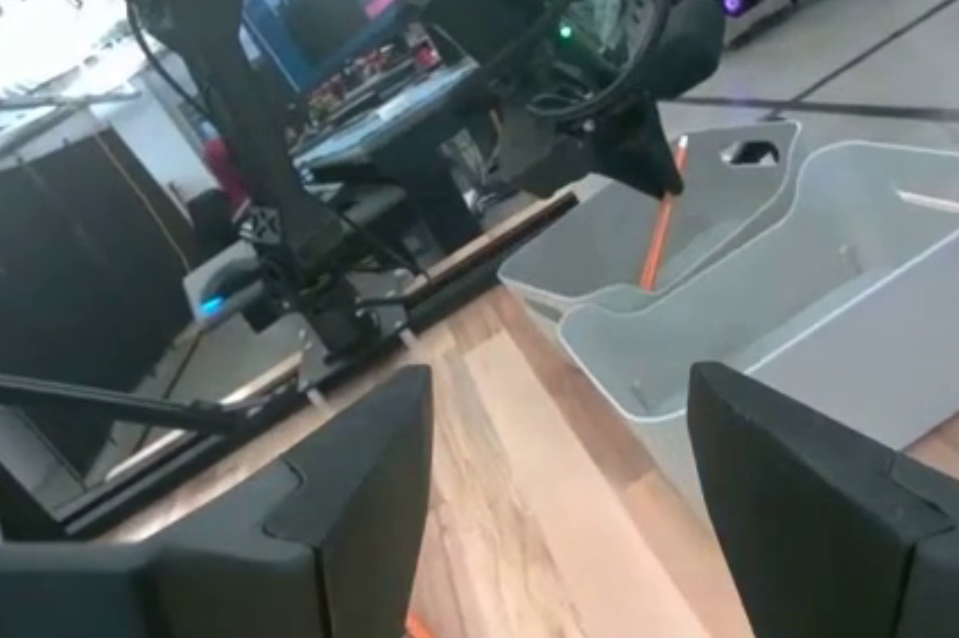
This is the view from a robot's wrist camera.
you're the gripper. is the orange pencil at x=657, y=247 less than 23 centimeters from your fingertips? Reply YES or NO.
NO.

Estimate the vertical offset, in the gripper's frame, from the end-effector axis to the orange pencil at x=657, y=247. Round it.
Down 12 centimeters.

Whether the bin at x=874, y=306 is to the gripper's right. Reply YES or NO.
YES.

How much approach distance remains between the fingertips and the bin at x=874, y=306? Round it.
16 centimeters.

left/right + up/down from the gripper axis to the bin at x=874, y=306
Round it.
Right 14 centimeters, down 6 centimeters.

